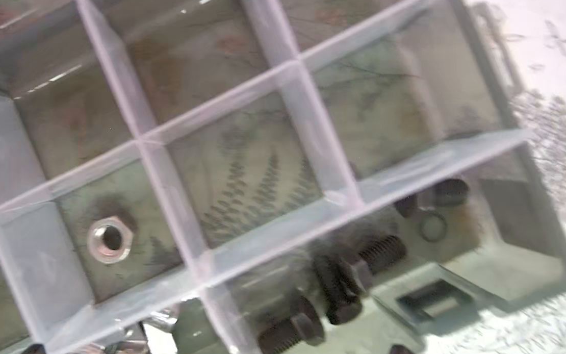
Judging from the image, how far is the lone silver nut at column 111, row 240 from the surface at column 381, row 269, in m? Leave out the unit. 0.149
If I drew a straight line from the surface at column 269, row 178 to the surface at column 335, row 232, how long would it be, in m? Leave out the unit. 0.046
distance from camera to the surface at column 347, row 109, in m? Leave out the unit. 0.201
What's the depth of the surface at column 381, row 269 in this frame, in m? Leave out the unit. 0.194
From where this photo was taken, how far away is the lone silver nut at column 111, row 240, in m? Leave out the unit. 0.184
